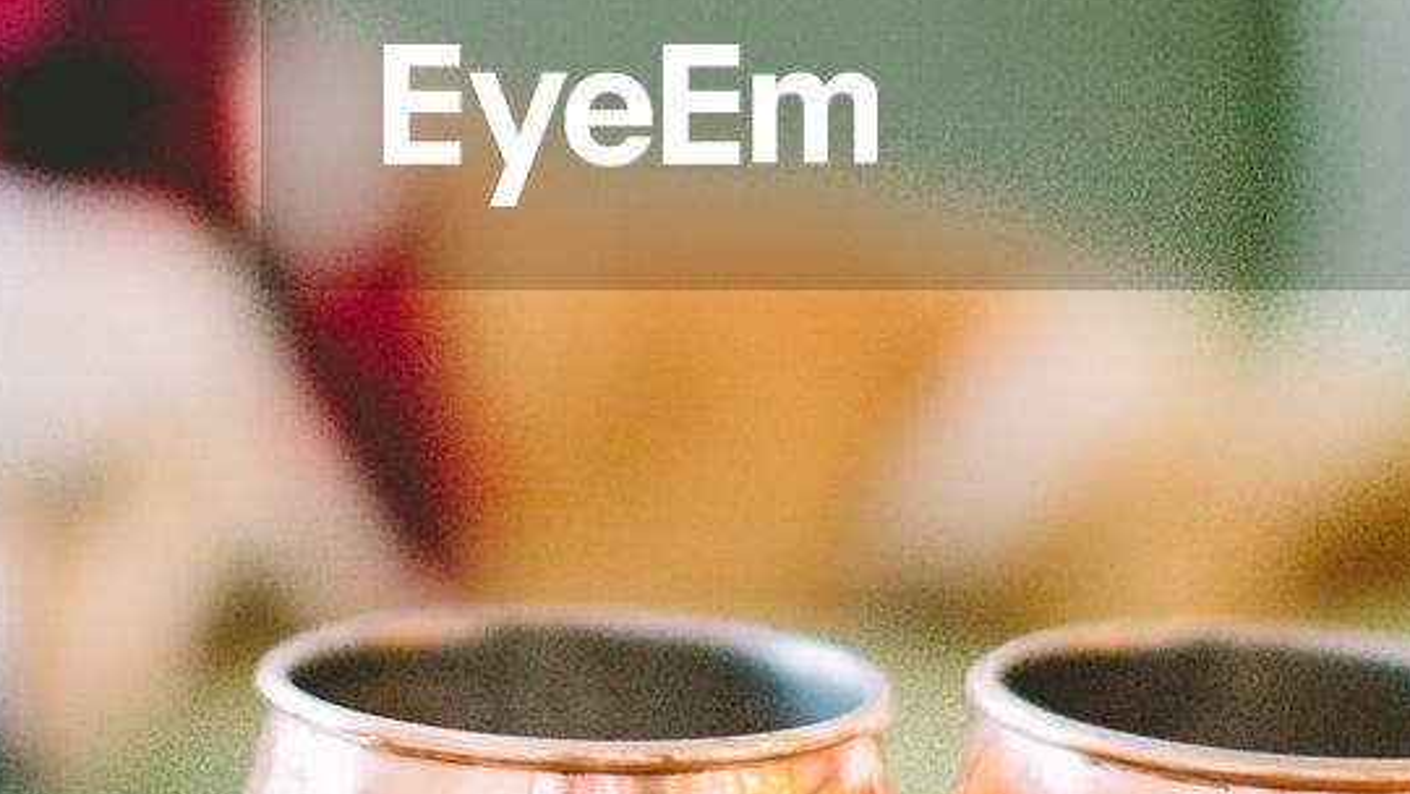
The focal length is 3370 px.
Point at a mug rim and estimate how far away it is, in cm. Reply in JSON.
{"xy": [567, 745], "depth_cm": 43.3}
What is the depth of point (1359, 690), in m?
0.475
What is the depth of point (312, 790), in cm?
44.3
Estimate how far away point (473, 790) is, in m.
0.434
